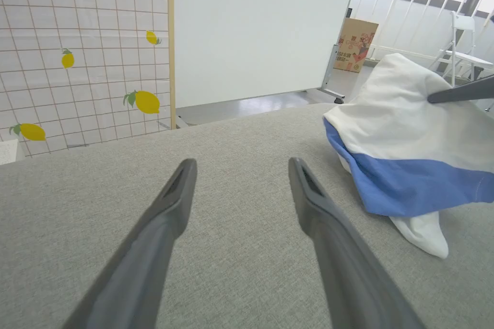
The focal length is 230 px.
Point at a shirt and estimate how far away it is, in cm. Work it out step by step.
Pixel: (406, 124)
Endpoints: (360, 89), (471, 203)
Size in pixels = sqrt((471 - 360)**2 + (203 - 89)**2) = 159 px
True size ~ 17.6 cm
Distance from the camera = focal length * true size / size in pixels = 230 * 17.6 / 159 = 25.5 cm
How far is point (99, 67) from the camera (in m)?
0.677
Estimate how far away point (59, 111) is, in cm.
67.6
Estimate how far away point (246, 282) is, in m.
0.174
